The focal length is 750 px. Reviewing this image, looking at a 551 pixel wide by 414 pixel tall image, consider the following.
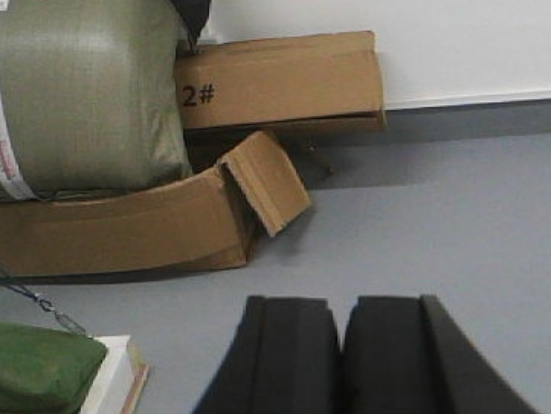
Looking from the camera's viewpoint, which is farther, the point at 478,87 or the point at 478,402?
the point at 478,87

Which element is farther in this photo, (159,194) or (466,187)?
(466,187)

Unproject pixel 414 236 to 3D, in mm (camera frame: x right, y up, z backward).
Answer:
(315, -66, -1708)

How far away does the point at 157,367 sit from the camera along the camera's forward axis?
1491mm

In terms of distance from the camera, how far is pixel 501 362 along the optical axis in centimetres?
133.3

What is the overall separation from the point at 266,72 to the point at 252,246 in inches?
16.11

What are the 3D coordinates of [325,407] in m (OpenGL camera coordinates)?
(0.007, -0.026, -0.102)

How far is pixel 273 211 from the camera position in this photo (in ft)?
5.45

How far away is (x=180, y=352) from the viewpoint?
1.51 m

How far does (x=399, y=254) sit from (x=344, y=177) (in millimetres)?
377

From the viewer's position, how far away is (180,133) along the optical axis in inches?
63.51

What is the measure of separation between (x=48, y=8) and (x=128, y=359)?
722 mm

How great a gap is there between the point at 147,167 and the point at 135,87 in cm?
16.4

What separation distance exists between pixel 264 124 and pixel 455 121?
57.8cm

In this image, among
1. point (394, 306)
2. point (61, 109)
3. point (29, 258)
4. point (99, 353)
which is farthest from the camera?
point (29, 258)

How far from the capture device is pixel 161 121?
1.58 meters

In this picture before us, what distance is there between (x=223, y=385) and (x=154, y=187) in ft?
4.93

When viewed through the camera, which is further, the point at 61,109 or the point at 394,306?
the point at 61,109

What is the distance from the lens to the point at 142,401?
4.646 ft

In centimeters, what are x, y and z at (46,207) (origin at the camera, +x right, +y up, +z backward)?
(-46.9, 0.3, -161.8)

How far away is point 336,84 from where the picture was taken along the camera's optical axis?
5.676ft

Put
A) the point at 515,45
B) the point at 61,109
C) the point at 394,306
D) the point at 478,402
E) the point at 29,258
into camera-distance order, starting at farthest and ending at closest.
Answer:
the point at 515,45
the point at 29,258
the point at 61,109
the point at 394,306
the point at 478,402

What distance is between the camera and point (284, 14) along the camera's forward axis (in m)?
1.95
